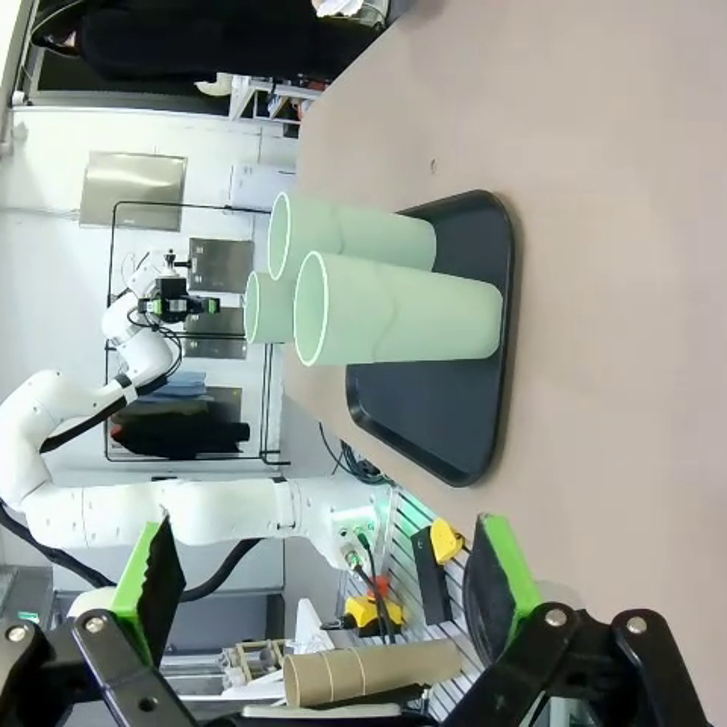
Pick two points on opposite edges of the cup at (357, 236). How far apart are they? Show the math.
True span ≈ 17.1 cm
Edge pixels: (268, 236), (435, 236)
Span in pixels = 435 - 268 = 167 px
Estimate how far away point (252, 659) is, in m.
3.31
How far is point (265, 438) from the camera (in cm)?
449.7
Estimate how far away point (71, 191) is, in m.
3.88
